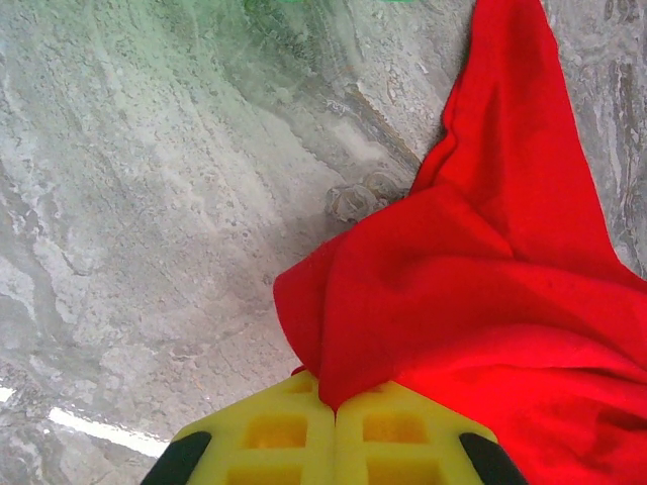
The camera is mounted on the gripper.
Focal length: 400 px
Question: Relative to the surface at (34, 211), how far back does the surface at (355, 14) sit (meters)?
Answer: about 0.057 m

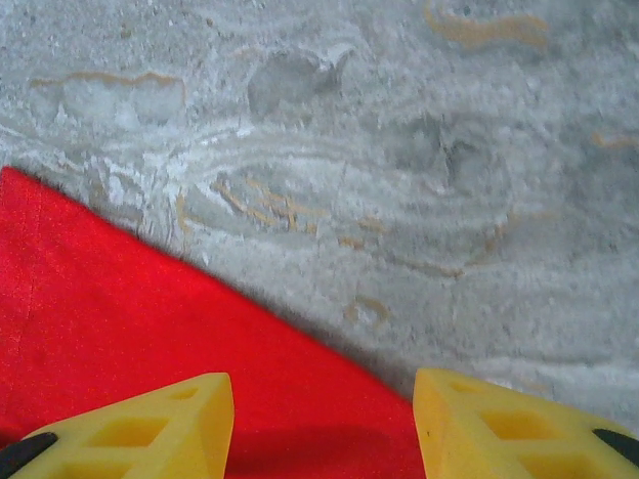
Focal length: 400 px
Question: Relative to the surface at (580, 418), how far back does the surface at (321, 333) sit (meters)?
Answer: about 0.074 m

